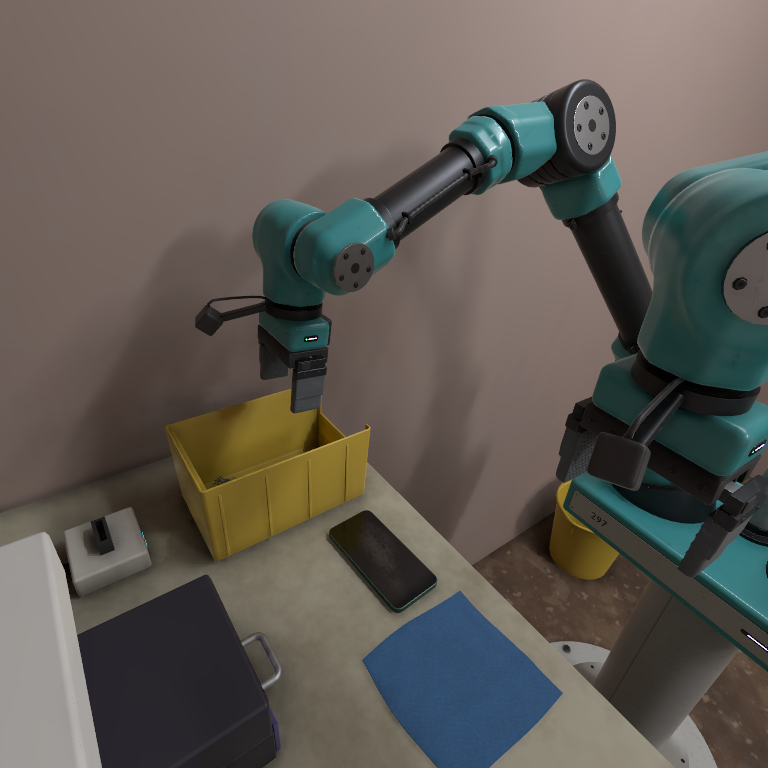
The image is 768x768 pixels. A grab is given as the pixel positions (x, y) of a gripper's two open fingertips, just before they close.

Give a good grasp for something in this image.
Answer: [[352, 575], [406, 542]]

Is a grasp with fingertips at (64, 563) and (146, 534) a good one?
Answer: Yes

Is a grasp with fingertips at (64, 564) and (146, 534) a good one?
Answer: Yes

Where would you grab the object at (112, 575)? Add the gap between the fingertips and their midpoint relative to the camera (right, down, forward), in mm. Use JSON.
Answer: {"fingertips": [[64, 565], [145, 532]], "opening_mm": 90, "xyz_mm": [-344, 204, 590]}

